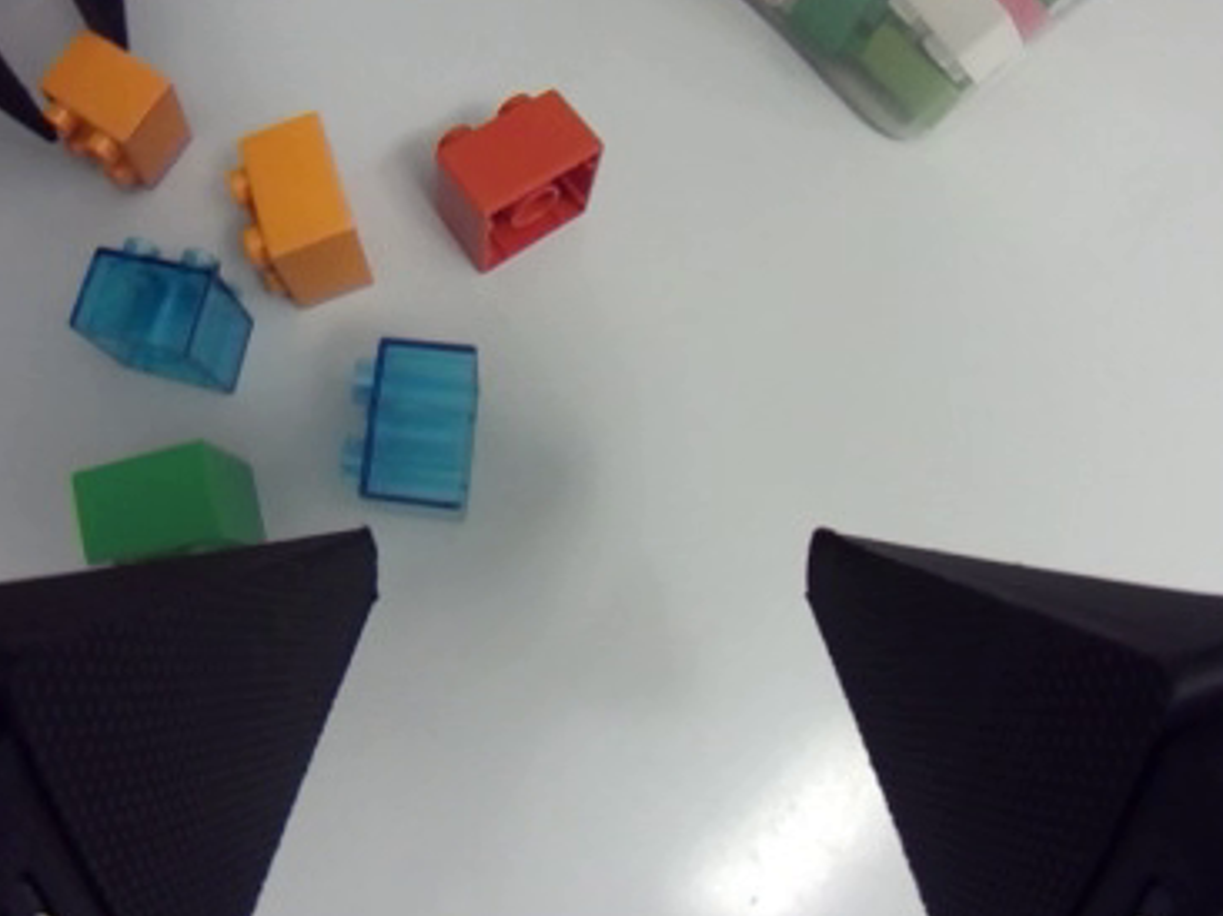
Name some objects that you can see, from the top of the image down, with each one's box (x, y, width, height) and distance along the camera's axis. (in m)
- green toy block: [855, 13, 107, 111]; 0.188 m
- orange toy block: [40, 33, 150, 154]; 0.143 m
- red toy block: [434, 90, 167, 181]; 0.155 m
- orange toy block: [227, 114, 147, 194]; 0.144 m
- translucent blue toy block: [70, 241, 184, 150]; 0.137 m
- translucent blue toy block: [344, 338, 137, 173]; 0.140 m
- green toy block: [70, 441, 197, 124]; 0.127 m

